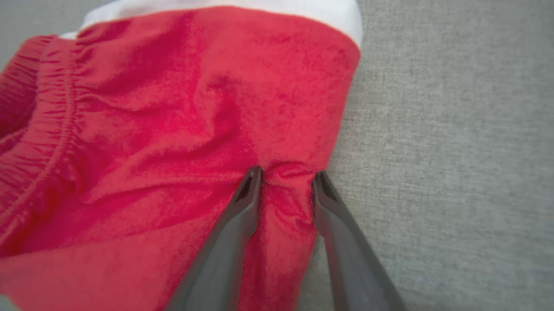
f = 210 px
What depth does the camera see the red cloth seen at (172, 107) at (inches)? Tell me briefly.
The red cloth seen at (172, 107) appears at a camera distance of 4.2in.
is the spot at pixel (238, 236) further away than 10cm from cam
No.
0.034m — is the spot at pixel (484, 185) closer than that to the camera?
No.
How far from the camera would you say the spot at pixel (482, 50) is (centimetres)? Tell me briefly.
The spot at pixel (482, 50) sits 9.8cm from the camera.
